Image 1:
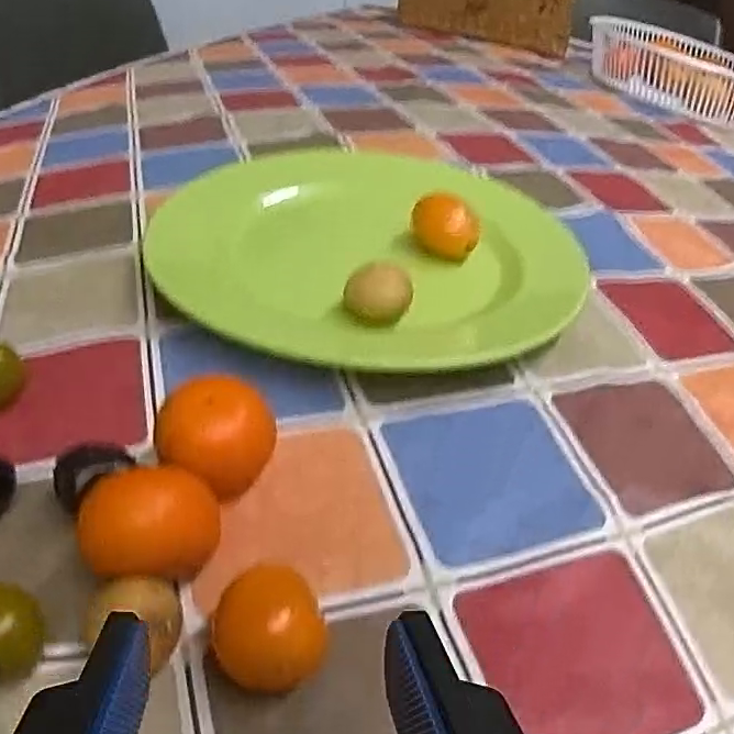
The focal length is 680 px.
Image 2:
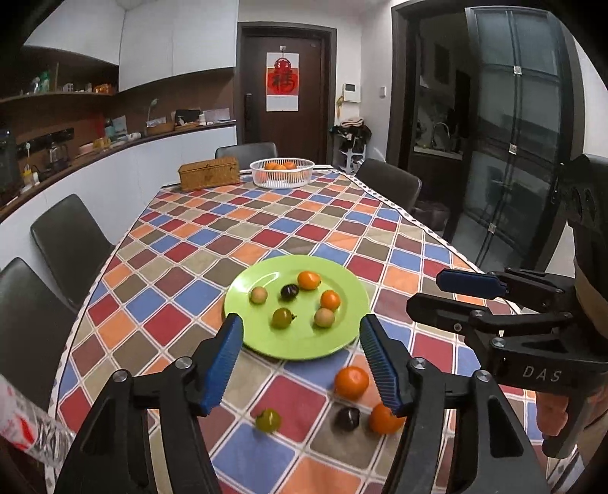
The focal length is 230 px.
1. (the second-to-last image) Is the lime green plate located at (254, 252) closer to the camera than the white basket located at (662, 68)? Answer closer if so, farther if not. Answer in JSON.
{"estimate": "closer"}
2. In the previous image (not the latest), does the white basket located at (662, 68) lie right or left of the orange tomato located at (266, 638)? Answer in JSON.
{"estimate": "right"}
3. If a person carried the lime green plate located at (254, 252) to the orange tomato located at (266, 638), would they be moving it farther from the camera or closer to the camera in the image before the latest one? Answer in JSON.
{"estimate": "closer"}
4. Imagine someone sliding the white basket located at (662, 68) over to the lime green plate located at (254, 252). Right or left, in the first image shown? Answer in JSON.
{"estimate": "left"}
